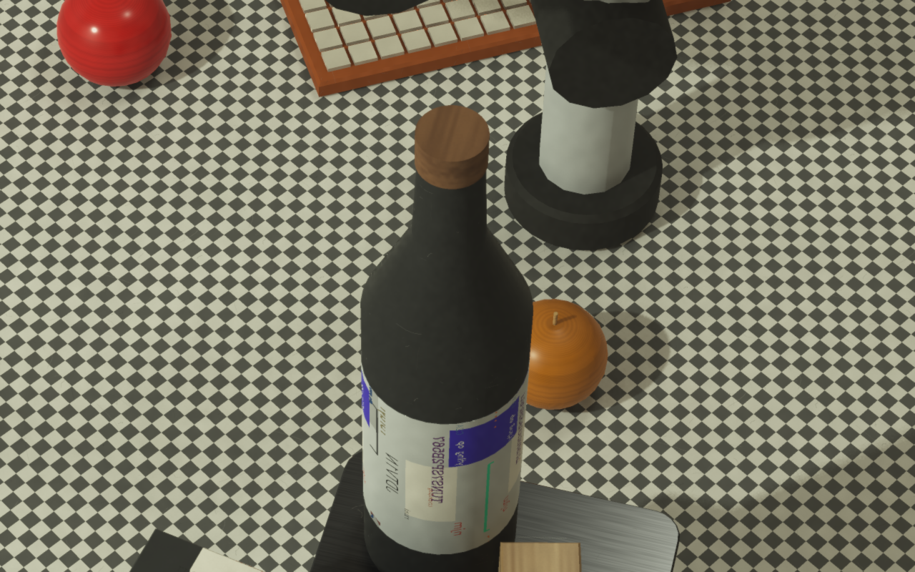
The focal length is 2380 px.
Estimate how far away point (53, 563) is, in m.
1.383
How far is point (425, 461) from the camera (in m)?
1.074
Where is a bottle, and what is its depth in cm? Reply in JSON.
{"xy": [444, 368], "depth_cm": 101.9}
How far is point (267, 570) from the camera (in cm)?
138.4
